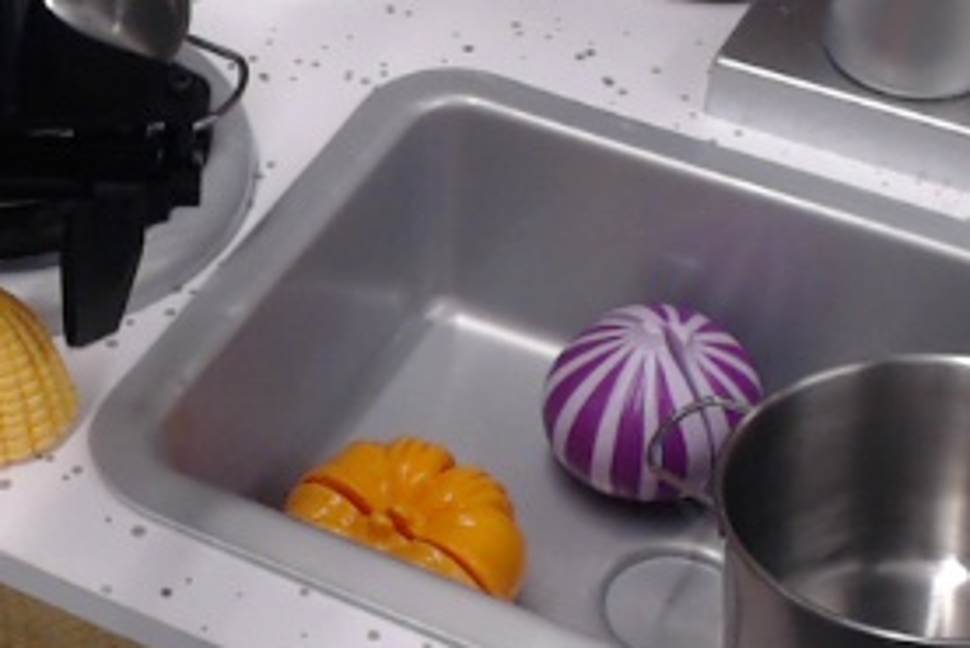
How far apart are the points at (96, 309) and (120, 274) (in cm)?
1.3
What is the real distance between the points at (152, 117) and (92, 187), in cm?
2.0
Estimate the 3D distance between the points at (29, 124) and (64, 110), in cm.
0.7
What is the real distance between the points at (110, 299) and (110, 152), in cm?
3.6
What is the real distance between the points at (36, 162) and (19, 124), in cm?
1.8
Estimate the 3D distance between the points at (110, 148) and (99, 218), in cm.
1.4
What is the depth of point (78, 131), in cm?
44.9
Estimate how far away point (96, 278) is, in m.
0.449
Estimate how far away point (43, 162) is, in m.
0.437
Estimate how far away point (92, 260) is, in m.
0.445
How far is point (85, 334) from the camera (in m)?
0.465
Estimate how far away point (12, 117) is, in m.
0.419
